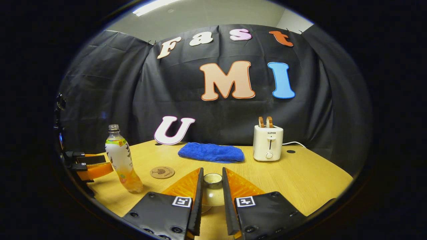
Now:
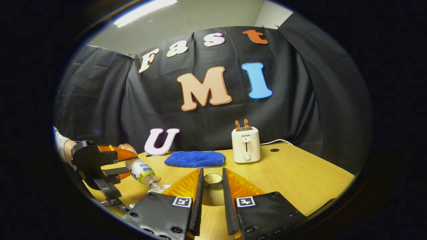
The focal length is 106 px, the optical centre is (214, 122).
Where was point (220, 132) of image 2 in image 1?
[238, 127]
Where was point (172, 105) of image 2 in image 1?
[191, 94]
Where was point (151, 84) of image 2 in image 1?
[170, 70]
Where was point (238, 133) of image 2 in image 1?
[263, 130]
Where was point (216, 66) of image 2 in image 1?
[242, 60]
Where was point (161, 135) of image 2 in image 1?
[175, 123]
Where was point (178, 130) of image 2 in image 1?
[193, 120]
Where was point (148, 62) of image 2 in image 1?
[169, 49]
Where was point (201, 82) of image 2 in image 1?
[226, 74]
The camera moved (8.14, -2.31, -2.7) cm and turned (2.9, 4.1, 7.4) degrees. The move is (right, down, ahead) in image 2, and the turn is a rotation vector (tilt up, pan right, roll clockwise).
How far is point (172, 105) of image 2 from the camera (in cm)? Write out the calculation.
In image 1: (191, 94)
Lens distortion: too large to triangulate
Depth ≈ 82.8 cm
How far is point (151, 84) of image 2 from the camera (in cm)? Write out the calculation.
In image 1: (170, 70)
Lens distortion: too large to triangulate
Depth ≈ 86.0 cm
